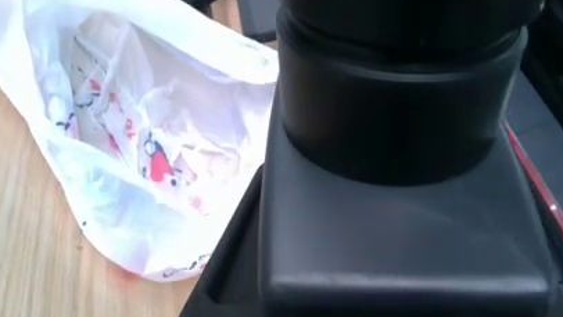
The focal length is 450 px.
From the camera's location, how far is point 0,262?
261 millimetres

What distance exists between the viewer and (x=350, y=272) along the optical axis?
5.9 cm

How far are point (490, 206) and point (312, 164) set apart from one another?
0.03 metres

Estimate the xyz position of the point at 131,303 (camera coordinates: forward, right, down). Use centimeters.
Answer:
(33.4, -10.7, 10.6)

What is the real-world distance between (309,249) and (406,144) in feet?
0.07

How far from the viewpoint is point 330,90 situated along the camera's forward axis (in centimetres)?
6.3

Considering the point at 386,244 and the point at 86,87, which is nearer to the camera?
the point at 386,244

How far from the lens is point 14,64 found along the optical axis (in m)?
0.29

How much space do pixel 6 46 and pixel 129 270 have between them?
16.0 centimetres

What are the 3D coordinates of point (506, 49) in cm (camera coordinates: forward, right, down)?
(6.0, 3.1, -1.5)

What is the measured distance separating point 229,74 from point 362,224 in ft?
1.56

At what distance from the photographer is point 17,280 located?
263mm

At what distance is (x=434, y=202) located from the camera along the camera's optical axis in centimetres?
6.6

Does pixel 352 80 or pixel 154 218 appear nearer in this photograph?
pixel 352 80

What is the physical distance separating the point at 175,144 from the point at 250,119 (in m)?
0.09

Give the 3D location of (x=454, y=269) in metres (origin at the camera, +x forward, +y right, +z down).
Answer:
(0.058, 0.023, 0.015)

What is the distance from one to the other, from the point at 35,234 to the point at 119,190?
2.24 inches

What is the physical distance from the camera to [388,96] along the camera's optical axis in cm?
6.0

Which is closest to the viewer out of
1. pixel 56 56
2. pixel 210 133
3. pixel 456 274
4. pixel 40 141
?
pixel 456 274

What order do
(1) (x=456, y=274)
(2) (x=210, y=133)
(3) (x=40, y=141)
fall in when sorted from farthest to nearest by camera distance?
1. (2) (x=210, y=133)
2. (3) (x=40, y=141)
3. (1) (x=456, y=274)

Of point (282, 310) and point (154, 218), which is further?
point (154, 218)

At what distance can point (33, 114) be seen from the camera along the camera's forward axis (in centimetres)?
29.1

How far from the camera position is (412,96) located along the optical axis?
0.195 ft
